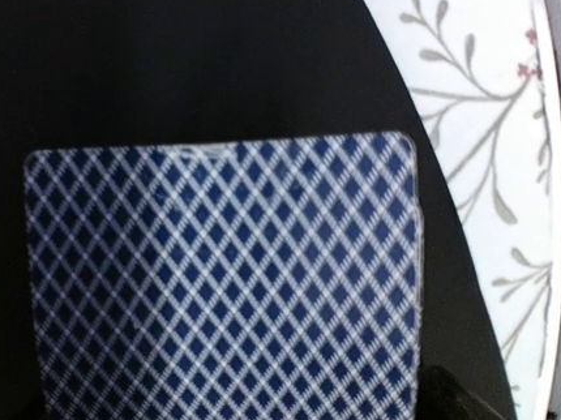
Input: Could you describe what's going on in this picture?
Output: A blue and white item with a crisscross pattern, which looks like the back of a playing card, is seen close up against a black surface. To the right, a curved edge separates the black area from a white surface decorated with grey leafy sprigs and small red flowers.
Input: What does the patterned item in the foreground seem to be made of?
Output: It looks like printed card stock or thin plastic.
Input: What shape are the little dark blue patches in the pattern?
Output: Diamond-shaped
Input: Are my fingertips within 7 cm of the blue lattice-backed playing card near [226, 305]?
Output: Yes.
